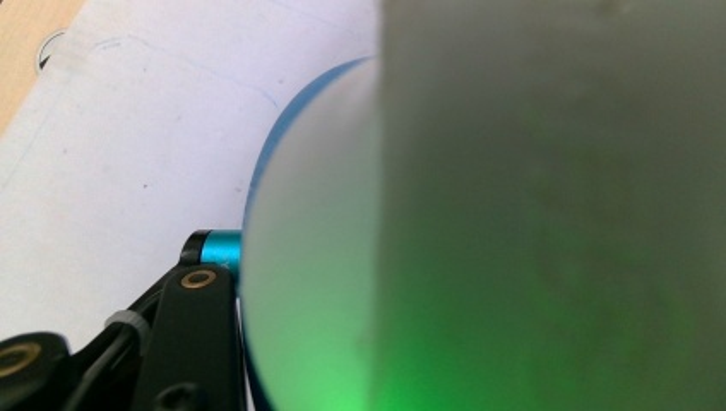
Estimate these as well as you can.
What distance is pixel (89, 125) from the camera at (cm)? 28.4cm
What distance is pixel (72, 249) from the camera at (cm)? 27.1cm
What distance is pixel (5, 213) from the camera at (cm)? 27.7cm
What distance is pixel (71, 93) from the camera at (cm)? 28.9cm
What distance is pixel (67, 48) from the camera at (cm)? 29.4cm
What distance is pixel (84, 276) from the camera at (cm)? 26.8cm
